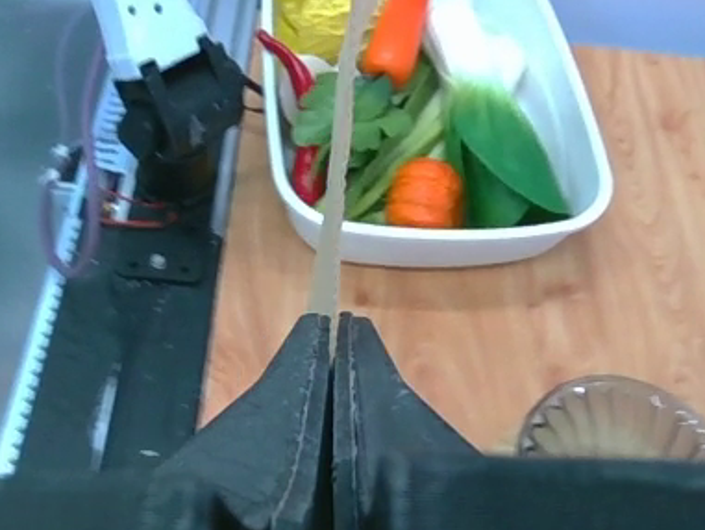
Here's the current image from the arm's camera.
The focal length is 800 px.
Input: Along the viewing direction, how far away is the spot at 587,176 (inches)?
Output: 25.9 in.
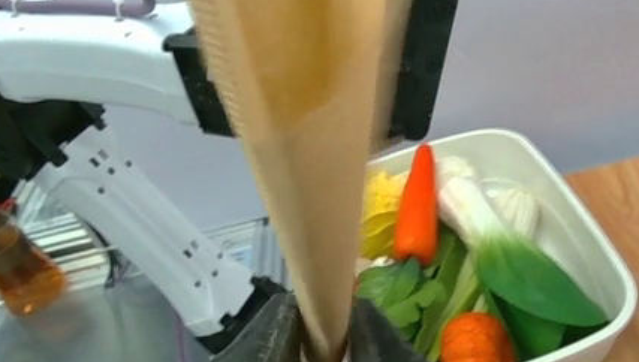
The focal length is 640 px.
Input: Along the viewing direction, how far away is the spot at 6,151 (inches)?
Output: 19.2 in.
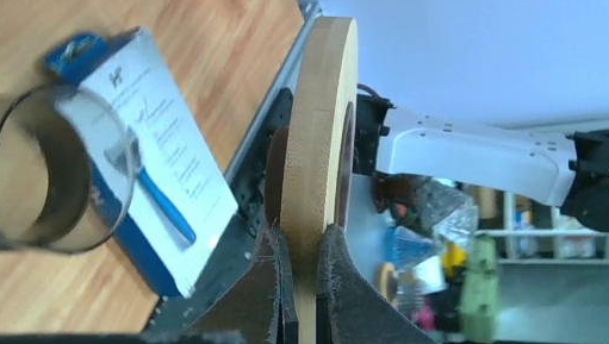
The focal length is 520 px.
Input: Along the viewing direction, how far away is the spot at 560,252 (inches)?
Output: 169.3 in.
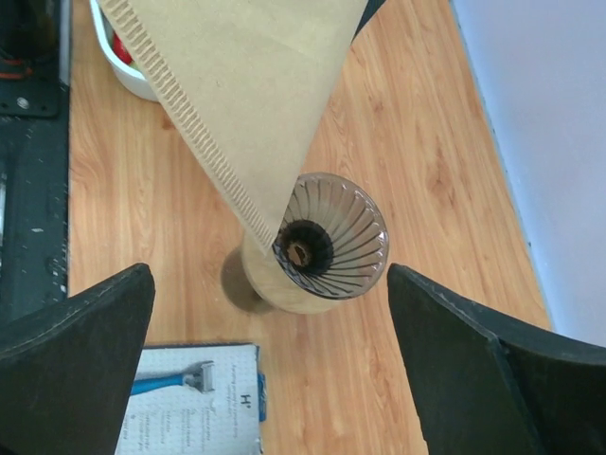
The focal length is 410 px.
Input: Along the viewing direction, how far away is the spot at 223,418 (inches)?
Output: 16.3 in.
